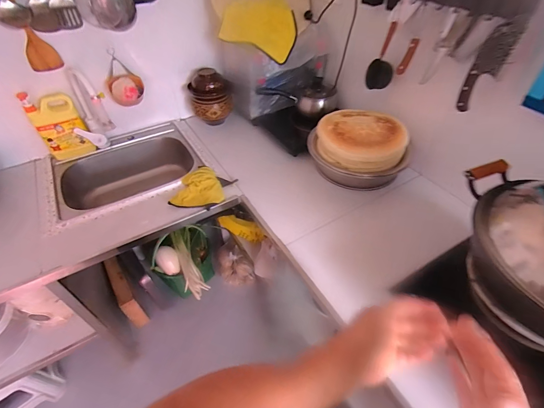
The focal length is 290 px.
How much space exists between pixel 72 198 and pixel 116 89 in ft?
1.447

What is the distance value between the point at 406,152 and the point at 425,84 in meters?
0.202

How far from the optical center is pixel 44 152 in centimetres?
129.3

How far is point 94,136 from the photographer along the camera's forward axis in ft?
3.447

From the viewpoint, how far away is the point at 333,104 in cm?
117.0

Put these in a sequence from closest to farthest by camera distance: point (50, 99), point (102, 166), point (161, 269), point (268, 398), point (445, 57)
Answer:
point (268, 398)
point (445, 57)
point (50, 99)
point (102, 166)
point (161, 269)

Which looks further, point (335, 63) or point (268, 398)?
point (335, 63)

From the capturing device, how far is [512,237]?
49.9 centimetres

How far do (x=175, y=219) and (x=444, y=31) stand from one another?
909 millimetres

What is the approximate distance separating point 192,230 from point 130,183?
38.1 centimetres

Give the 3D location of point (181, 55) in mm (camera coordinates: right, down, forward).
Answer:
(-371, -608, 1177)

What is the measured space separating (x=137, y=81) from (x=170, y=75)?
173 mm

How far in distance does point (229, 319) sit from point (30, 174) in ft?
3.486

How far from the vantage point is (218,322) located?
4.844 ft

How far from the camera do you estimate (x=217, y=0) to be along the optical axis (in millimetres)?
1028

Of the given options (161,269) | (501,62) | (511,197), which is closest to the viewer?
(511,197)

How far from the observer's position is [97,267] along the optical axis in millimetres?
1253

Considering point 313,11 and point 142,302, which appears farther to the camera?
point 142,302

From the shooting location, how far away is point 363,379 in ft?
1.050

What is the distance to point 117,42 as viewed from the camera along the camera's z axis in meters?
0.999

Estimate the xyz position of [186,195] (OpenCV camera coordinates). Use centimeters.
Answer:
(-27.8, -2.8, 93.9)

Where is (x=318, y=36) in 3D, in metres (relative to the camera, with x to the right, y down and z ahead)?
(0.171, -0.621, 1.065)

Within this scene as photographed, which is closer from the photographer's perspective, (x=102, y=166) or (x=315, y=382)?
(x=315, y=382)
